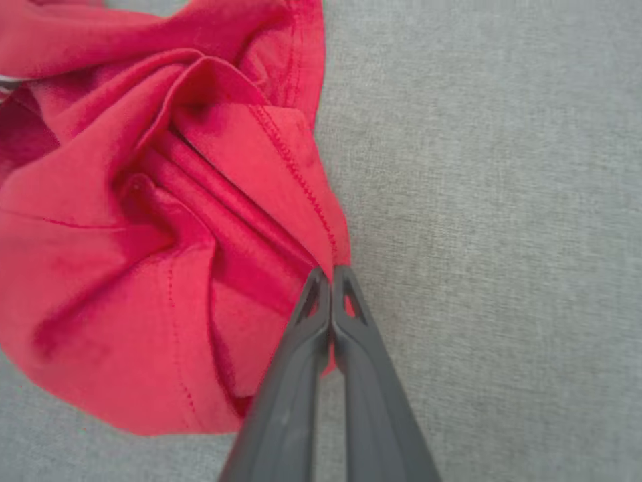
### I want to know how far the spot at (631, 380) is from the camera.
10.6 cm

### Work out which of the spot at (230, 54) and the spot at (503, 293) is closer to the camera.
The spot at (503, 293)

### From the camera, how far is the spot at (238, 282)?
12.2 cm

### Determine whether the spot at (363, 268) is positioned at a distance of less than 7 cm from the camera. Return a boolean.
False

